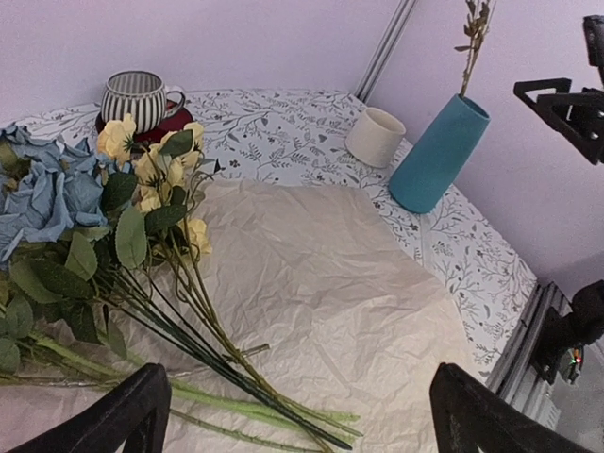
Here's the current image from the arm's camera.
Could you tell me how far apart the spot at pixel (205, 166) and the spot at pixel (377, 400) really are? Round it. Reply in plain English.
My estimate is 38 centimetres.
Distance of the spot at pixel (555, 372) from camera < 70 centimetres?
yes
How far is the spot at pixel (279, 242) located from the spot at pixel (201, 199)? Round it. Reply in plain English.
Roughly 11 centimetres.
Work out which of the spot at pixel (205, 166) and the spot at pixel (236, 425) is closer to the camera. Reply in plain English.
The nearer one is the spot at pixel (236, 425).
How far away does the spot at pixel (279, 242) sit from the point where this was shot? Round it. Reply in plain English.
It's roughly 40 centimetres from the lens.
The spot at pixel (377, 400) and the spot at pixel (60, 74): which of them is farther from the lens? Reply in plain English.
The spot at pixel (60, 74) is the more distant one.
